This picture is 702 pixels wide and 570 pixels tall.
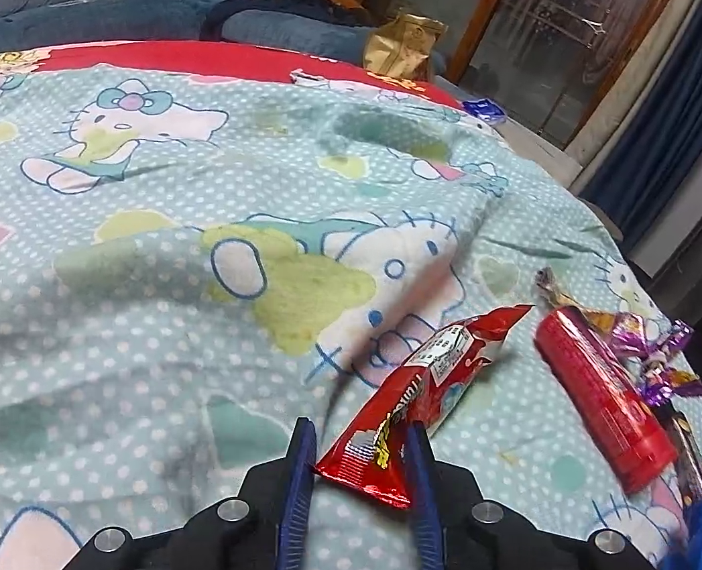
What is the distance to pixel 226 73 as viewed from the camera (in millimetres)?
339

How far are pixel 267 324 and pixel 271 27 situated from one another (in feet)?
5.783

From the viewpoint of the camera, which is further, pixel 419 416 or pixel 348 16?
pixel 348 16

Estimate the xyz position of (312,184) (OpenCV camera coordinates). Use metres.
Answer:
(-0.019, -0.050, 0.202)

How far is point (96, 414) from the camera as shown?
8.8 cm

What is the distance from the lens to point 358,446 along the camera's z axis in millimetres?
109

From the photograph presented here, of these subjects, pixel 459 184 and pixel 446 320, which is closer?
pixel 446 320

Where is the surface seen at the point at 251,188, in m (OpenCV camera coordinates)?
(-0.045, -0.044, 0.181)

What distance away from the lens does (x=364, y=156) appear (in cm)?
25.1

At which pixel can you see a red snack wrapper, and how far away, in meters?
(418, 405), 0.123 meters

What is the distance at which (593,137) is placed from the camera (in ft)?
5.275

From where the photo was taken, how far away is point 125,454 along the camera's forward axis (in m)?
0.084

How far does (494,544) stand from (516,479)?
0.076m

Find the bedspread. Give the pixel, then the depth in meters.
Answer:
[96,308], 0.105 meters

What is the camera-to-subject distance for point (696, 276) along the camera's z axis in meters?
1.302

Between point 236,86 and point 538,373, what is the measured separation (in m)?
0.246

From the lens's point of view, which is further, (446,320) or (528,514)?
(446,320)

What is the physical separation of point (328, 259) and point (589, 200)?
6.697ft

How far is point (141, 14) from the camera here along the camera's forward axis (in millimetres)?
1323
